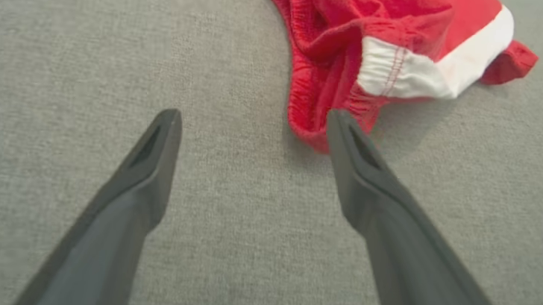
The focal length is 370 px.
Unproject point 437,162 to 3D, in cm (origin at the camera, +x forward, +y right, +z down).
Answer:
(23.2, 10.2, 0.5)

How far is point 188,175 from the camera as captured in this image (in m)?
0.175

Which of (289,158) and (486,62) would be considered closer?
(289,158)

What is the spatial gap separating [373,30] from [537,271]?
6.92 inches

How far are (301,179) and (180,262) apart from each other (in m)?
0.073

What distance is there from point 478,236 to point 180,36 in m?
0.210

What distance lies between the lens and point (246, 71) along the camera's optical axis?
218 millimetres

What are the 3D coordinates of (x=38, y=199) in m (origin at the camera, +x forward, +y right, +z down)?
(0.148, -0.098, 0.020)

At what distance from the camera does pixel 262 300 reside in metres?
0.167

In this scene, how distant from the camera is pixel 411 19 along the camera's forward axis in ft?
0.569

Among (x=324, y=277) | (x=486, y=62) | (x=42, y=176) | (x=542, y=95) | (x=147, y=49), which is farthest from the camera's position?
(x=542, y=95)

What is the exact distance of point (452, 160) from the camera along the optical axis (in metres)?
0.237

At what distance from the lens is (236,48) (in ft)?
0.743

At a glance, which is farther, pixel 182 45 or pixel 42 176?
pixel 182 45

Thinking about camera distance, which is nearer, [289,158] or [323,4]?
[289,158]

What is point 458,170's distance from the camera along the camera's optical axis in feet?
0.771

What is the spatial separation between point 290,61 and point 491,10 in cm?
16.8

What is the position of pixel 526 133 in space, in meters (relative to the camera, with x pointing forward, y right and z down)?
(0.278, 0.189, -0.014)

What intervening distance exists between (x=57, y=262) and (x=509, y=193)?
0.259 metres

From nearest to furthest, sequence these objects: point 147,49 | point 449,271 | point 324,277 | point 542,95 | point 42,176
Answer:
1. point 449,271
2. point 42,176
3. point 324,277
4. point 147,49
5. point 542,95

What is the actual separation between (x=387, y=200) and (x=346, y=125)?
2.6 cm

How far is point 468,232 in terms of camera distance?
0.218 m

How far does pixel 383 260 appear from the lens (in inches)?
2.94
